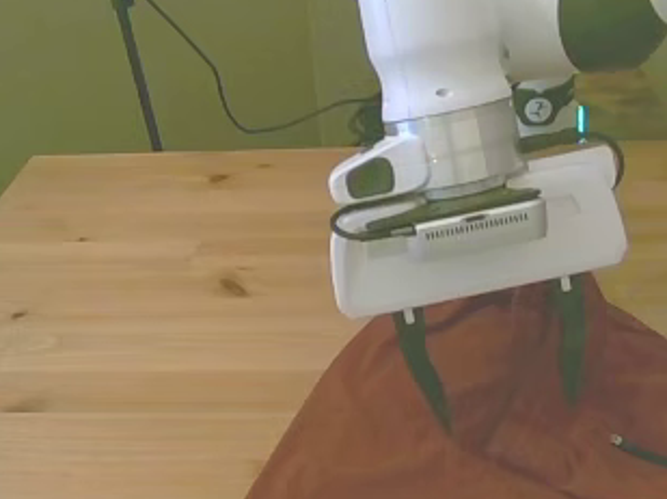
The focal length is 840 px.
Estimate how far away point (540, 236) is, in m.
0.560
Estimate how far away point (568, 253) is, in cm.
56.2
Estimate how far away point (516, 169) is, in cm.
55.8
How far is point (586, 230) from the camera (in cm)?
55.9
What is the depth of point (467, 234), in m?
0.560
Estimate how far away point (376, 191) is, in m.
0.539
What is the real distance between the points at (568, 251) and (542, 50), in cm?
13.5
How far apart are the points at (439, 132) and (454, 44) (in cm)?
5.5
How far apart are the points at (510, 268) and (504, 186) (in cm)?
5.6
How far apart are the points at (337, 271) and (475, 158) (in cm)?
12.0
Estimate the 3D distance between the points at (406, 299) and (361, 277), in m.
0.034
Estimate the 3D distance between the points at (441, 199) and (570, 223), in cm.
8.9
